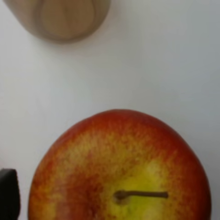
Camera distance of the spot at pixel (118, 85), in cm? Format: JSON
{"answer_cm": 17.8}

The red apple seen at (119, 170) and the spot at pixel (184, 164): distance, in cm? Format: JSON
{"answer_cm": 2.5}

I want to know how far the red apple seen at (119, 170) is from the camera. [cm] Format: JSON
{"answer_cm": 10.4}

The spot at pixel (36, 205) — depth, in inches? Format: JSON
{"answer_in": 4.0}

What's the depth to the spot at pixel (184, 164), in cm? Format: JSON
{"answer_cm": 10.5}

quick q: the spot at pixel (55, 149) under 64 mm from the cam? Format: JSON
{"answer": false}

